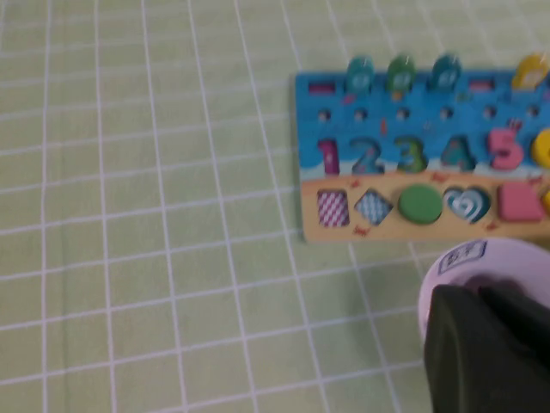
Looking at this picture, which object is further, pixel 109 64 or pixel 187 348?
pixel 109 64

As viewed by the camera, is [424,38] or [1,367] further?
[424,38]

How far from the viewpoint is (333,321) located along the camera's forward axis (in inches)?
15.30

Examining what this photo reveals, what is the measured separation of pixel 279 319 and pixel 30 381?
18.0cm

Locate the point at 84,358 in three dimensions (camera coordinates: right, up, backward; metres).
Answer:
(-0.137, -0.105, -0.377)

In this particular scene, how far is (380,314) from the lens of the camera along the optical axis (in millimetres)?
390

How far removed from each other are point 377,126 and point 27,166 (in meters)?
0.31

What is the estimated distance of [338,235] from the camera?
1.368 ft

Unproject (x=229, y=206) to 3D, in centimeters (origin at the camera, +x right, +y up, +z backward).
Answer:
(-4.0, 0.5, -43.5)

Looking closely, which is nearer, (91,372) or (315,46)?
(91,372)

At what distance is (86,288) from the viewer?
401 millimetres

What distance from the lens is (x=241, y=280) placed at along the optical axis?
40.4cm

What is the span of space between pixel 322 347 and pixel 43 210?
0.25 metres

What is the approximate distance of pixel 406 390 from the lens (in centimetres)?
36.8

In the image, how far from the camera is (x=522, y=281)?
382 millimetres

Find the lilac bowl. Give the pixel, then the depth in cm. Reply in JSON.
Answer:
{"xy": [515, 263], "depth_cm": 37.7}

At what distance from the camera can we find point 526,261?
37.3cm

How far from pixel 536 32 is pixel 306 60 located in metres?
0.24
